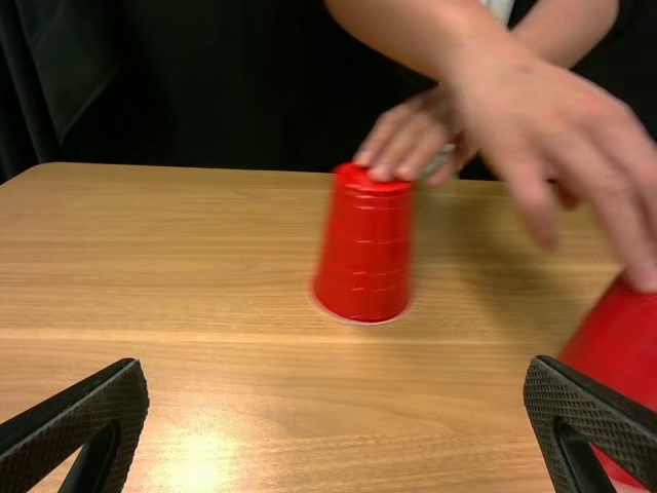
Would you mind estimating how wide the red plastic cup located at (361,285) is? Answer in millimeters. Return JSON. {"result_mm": 71}
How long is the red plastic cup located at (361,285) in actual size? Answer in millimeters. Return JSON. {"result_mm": 116}
